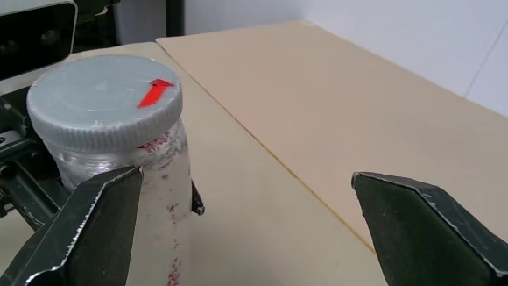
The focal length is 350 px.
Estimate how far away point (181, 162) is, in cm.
13.8
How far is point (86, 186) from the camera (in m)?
0.075
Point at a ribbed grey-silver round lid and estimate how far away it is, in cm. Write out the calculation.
Location: (84, 109)
Edge pixels: (28, 108), (181, 98)
Size in the image = √((181 - 28)² + (108 - 98)²) = 153 px
True size ≈ 5.4 cm
Depth = focal length · true size / size in the image = 350 · 5.4 / 153 = 12.4 cm
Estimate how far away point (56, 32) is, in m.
0.139
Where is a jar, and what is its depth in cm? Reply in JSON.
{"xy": [106, 111], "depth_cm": 11.6}
